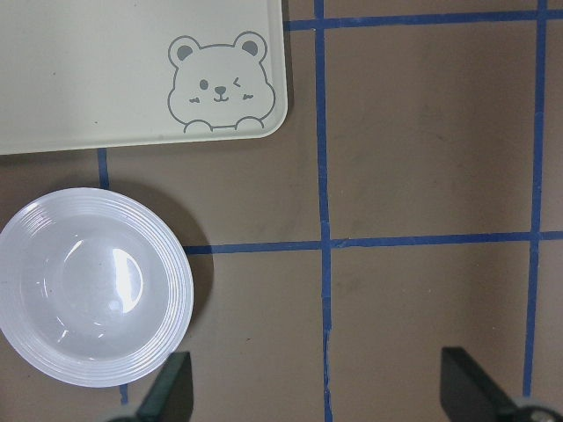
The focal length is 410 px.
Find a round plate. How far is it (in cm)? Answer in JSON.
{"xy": [97, 285], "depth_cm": 47.1}
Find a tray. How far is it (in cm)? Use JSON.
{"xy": [102, 72], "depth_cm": 43.9}
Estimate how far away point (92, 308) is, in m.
0.475
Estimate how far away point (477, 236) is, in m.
0.465
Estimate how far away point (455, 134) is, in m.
0.448
